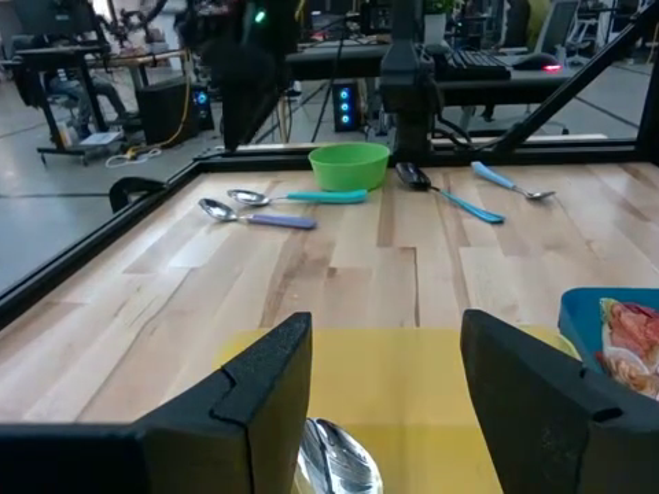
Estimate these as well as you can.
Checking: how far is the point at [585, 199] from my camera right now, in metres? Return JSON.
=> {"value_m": 0.55}
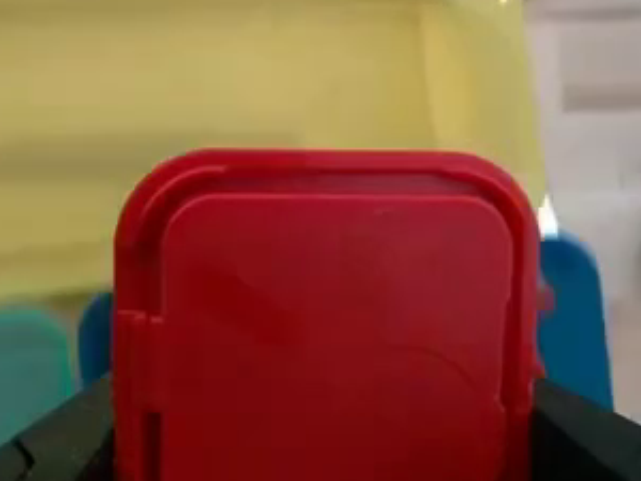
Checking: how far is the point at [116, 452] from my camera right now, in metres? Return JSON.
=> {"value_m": 0.07}
